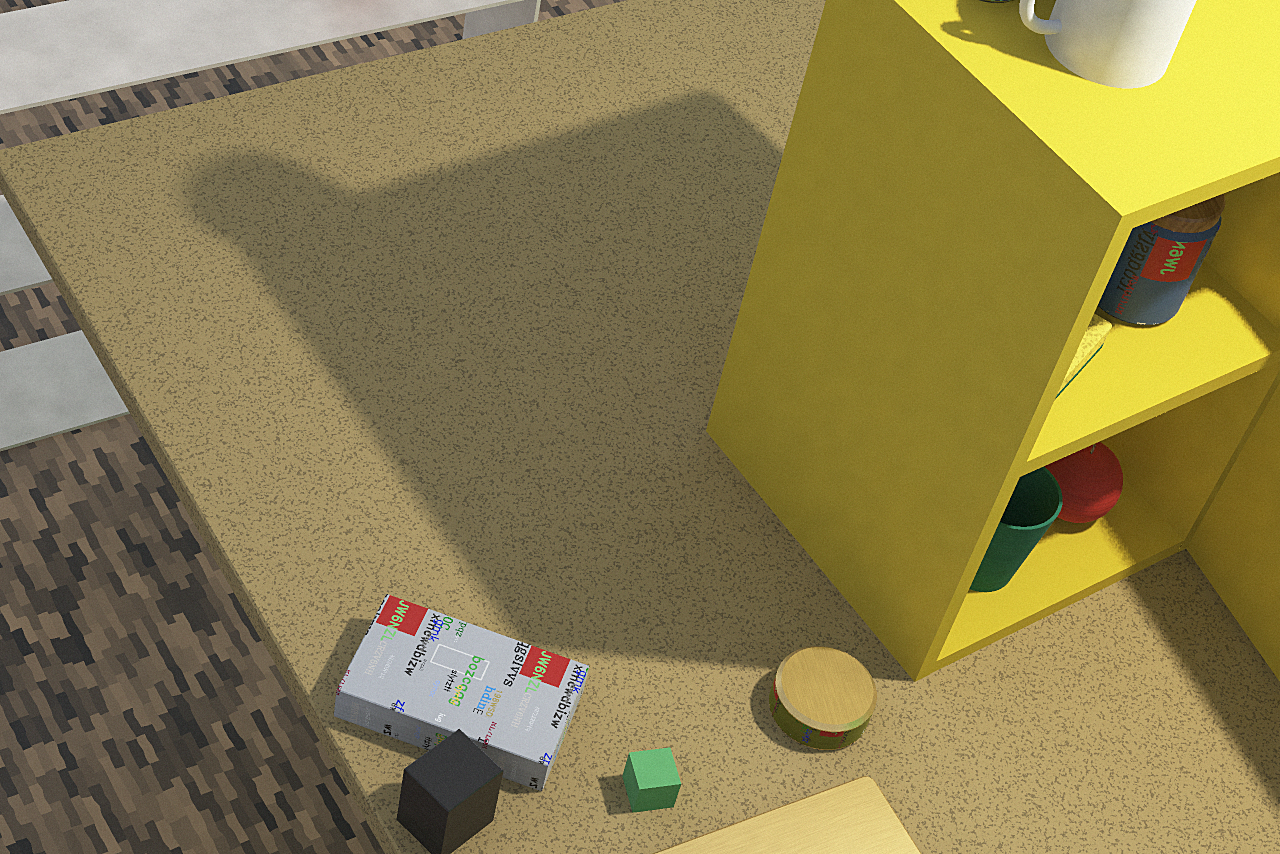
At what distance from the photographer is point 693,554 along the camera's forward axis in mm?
1832

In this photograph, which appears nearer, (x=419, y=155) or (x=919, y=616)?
(x=919, y=616)

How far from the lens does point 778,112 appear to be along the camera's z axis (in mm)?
2269

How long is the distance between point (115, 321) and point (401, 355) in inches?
10.22

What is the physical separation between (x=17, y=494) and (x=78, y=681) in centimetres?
30.2

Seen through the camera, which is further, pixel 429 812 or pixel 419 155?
pixel 419 155

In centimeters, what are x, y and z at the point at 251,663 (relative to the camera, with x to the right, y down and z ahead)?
(-47.2, 28.7, 255.2)

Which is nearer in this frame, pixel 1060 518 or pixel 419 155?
pixel 1060 518

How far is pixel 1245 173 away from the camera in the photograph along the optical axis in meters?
1.452

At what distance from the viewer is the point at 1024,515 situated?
1834 millimetres

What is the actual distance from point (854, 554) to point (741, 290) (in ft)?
1.241

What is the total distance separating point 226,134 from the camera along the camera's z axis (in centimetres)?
210.0

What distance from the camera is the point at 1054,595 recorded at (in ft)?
6.055

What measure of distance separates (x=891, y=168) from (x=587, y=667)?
0.464 m

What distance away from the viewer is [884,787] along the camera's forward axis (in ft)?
5.579

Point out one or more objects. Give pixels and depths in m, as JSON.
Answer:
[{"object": "cube", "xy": [651, 779], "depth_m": 1.629}, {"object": "block", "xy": [449, 794], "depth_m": 1.545}]

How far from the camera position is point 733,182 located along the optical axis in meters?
2.178

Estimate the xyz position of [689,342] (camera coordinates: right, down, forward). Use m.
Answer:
(0.047, -0.081, 2.009)
